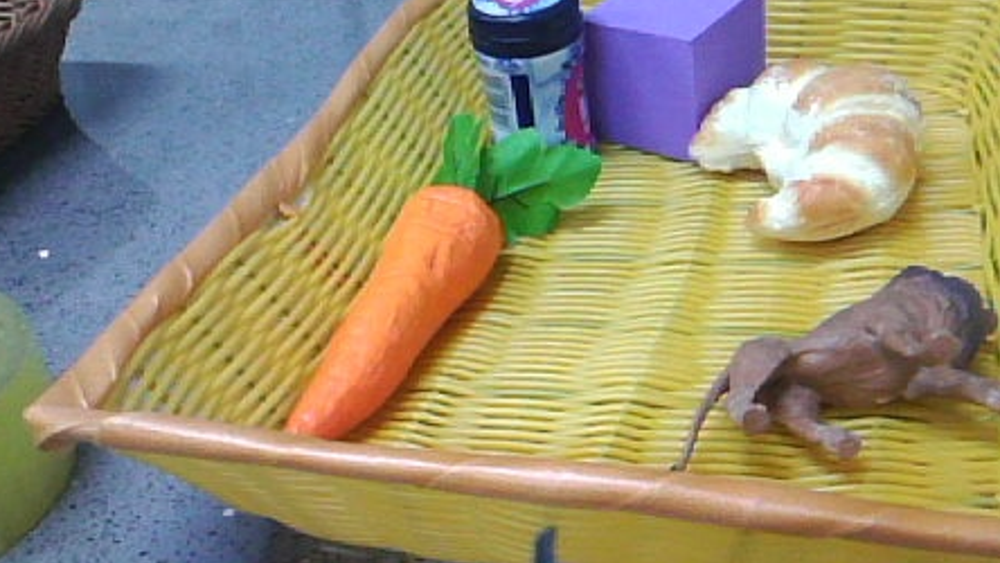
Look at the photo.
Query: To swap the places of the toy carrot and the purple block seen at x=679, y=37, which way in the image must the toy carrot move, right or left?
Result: right
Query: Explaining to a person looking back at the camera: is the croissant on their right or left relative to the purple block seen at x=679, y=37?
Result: left
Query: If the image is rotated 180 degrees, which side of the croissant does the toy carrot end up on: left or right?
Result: right
